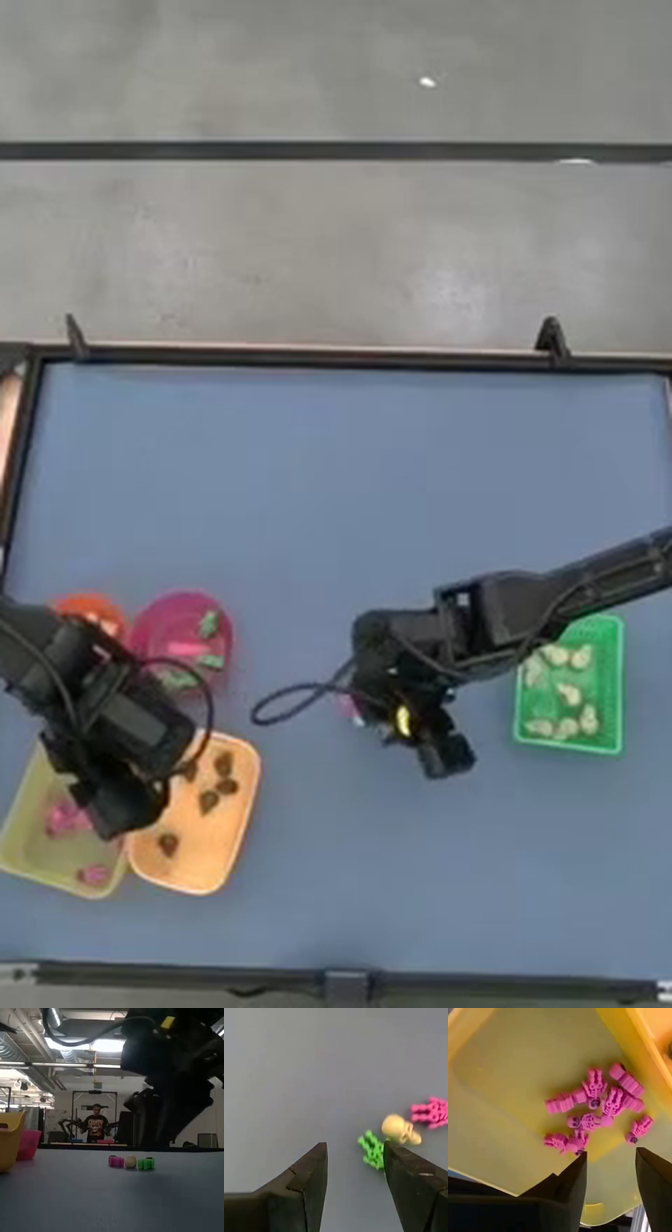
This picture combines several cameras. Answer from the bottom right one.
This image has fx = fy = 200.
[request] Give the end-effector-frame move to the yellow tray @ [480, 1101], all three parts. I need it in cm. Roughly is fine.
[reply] Move 10 cm to the left, 2 cm up and 6 cm forward.
